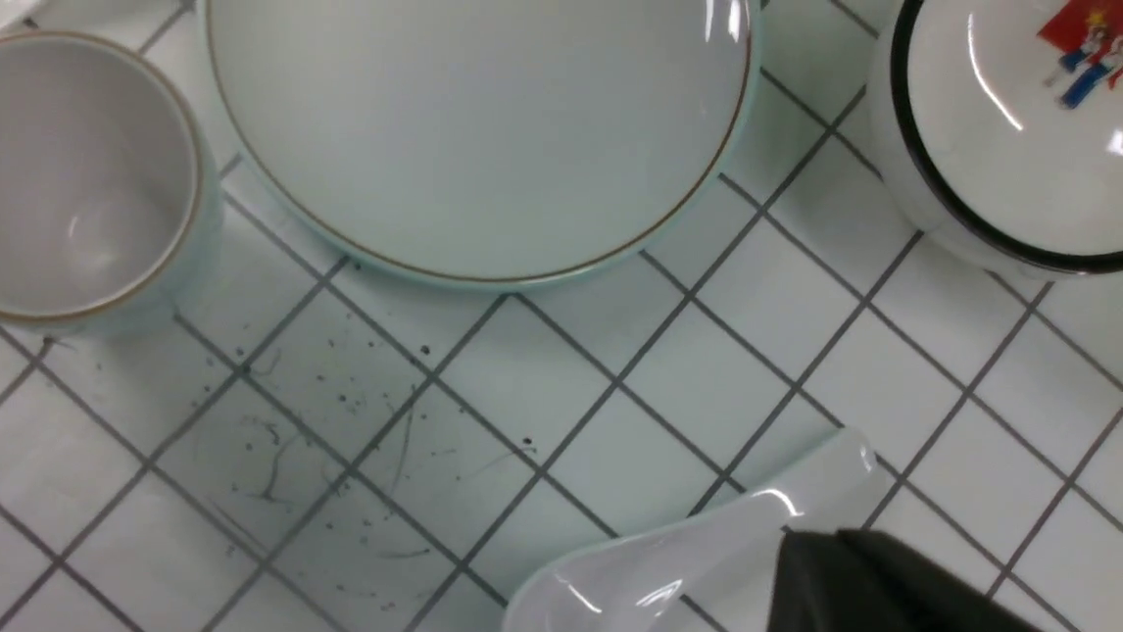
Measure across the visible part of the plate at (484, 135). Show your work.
Physical size ≈ 15.8 cm
Edge pixels: (243, 145), (730, 145)
Size in the image = 730 - 243 = 487 px
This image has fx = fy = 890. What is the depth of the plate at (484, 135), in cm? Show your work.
Distance = focal length × physical size / size in the image = 890 × 15.8 / 487 = 28.9 cm
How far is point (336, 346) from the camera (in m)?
0.29
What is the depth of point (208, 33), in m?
0.28
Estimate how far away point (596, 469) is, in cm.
29.4
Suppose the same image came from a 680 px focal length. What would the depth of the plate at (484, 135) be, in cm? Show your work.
Distance = focal length × physical size / size in the image = 680 × 15.8 / 487 = 22.1 cm
